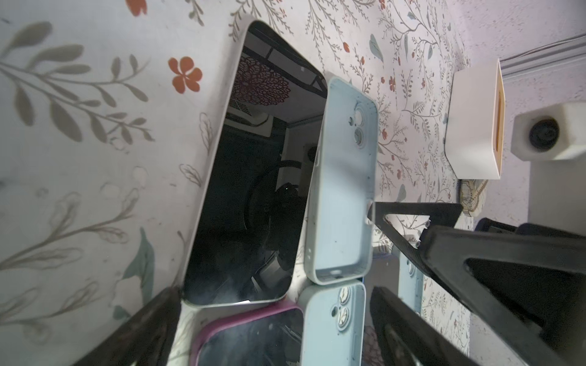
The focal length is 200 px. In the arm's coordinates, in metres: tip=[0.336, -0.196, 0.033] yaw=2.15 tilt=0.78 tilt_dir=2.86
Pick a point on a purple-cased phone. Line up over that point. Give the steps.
Purple-cased phone: pixel (250, 342)
Spot straight below the gripper: (244, 278)
Error right in the image ≈ 0.003 m
Error up in the image ≈ -0.033 m
Image right, in the arm's axes = (cos(yaw), sin(yaw)) = (cos(2.15), sin(2.15)) = (-0.547, 0.837)
Image up, in the arm's axes = (-sin(yaw), cos(yaw)) = (-0.837, -0.547)
Move = error right * image right + error up * image up = 0.003 * (-0.547, 0.837) + (-0.033) * (-0.837, -0.547) = (0.026, 0.021) m
Target = tip + move = (0.336, -0.196) + (0.026, 0.021) = (0.362, -0.175) m
Length of the move = sqrt(0.026^2 + 0.021^2) = 0.033 m
Lined up before moving (within 0.02 m)? 0.033 >= 0.02, so no
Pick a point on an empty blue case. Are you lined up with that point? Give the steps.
Empty blue case: pixel (342, 190)
Spot straight below the gripper: (244, 278)
Error right in the image ≈ 0.101 m
Error up in the image ≈ 0.044 m
Image right, in the arm's axes = (cos(yaw), sin(yaw)) = (cos(2.15), sin(2.15)) = (-0.547, 0.837)
Image up, in the arm's axes = (-sin(yaw), cos(yaw)) = (-0.837, -0.547)
Move = error right * image right + error up * image up = 0.101 * (-0.547, 0.837) + 0.044 * (-0.837, -0.547) = (-0.092, 0.060) m
Target = tip + move = (0.336, -0.196) + (-0.092, 0.060) = (0.244, -0.136) m
Length of the move = sqrt((-0.092)^2 + 0.060^2) = 0.110 m
Lined up (within 0.02 m)? 0.110 >= 0.02, so no
